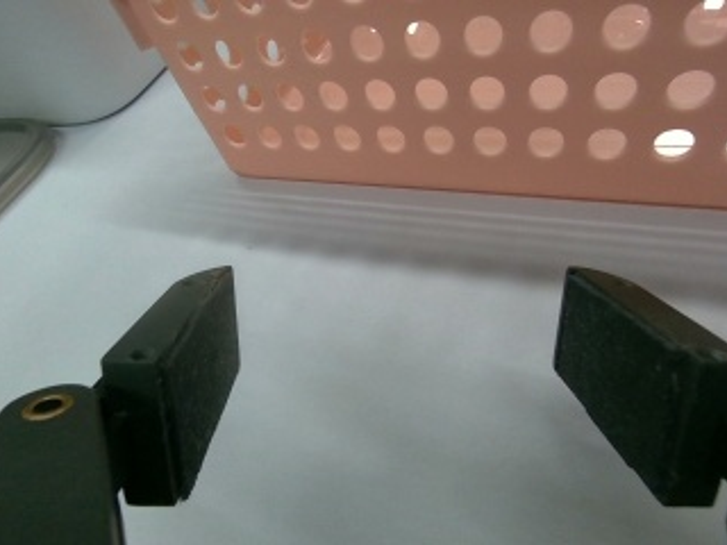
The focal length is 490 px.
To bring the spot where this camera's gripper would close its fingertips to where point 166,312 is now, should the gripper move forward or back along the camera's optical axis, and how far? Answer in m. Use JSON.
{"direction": "back", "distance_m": 0.032}

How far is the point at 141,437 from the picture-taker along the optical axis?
0.223 ft

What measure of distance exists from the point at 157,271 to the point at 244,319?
1.80 inches

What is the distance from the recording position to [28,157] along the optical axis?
0.24 meters

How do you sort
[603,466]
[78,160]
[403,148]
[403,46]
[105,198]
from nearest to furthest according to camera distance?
[603,466], [403,46], [403,148], [105,198], [78,160]

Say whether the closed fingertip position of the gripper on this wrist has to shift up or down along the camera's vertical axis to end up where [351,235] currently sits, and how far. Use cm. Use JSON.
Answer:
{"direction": "up", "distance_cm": 2.1}

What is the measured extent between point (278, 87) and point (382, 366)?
0.295 ft

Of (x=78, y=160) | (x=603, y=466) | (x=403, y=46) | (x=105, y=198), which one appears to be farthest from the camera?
(x=78, y=160)

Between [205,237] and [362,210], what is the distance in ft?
0.19

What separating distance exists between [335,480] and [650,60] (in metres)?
0.12

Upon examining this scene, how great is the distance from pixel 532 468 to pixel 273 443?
2.41 inches

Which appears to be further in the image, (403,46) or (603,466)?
(403,46)

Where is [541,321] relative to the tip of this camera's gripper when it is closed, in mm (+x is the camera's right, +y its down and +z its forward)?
(38, 4, 15)

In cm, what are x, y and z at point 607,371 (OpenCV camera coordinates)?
(4.0, 1.6, 8.2)

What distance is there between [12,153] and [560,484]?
287mm

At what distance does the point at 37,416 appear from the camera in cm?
6.2

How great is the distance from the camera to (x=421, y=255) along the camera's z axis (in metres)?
0.15

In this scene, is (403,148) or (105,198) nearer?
(403,148)

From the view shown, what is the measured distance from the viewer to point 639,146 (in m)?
0.13

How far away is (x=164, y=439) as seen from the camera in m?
0.07

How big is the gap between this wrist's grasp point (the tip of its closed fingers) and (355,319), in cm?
3.1

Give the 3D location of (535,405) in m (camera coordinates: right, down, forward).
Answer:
(0.040, 0.031, 0.114)

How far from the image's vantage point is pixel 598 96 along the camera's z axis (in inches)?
4.70

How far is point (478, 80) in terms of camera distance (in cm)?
12.7

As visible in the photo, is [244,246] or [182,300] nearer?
[182,300]

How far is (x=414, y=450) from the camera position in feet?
0.37

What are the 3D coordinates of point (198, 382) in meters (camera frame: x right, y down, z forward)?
(-0.026, 0.018, 0.079)
